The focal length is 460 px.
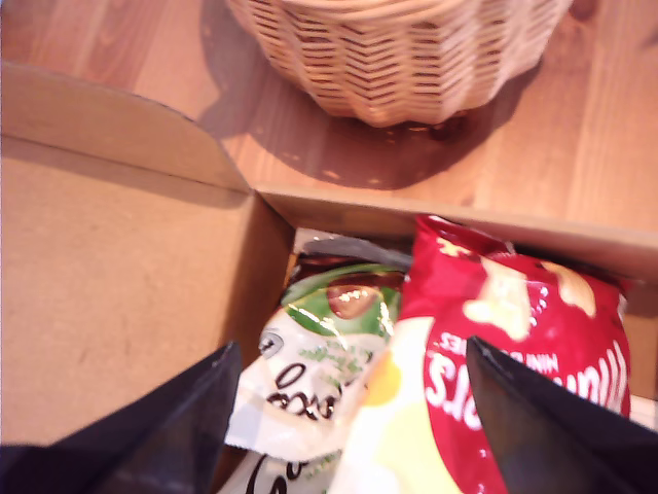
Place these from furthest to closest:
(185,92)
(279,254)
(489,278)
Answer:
(185,92) → (279,254) → (489,278)

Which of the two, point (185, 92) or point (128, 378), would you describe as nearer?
point (128, 378)

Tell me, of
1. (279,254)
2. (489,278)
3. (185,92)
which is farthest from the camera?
(185,92)

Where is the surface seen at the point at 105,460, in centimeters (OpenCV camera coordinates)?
(-3.6, 3.2, 7.3)

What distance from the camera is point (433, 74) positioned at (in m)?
0.203

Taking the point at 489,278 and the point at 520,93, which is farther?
the point at 520,93

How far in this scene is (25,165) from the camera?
0.678ft

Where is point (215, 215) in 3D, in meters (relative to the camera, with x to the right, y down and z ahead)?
(-0.054, -0.017, 0.207)

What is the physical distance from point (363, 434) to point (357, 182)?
158mm

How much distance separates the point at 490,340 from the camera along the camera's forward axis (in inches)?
6.49

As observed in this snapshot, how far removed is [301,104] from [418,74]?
0.105 m

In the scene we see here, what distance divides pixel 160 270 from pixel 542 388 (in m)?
0.161

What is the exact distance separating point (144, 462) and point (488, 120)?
0.244m

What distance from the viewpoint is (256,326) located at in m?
0.229

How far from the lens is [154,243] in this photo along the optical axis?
0.671 feet

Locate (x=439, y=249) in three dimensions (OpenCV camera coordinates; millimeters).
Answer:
(42, -1, 189)

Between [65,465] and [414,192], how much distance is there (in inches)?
8.89

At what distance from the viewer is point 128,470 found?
0.257ft

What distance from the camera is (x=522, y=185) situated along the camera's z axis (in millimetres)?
253

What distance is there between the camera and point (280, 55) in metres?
0.223

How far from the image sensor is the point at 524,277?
0.182m

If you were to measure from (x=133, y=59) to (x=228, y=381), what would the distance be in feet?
0.928

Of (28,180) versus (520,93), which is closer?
(28,180)
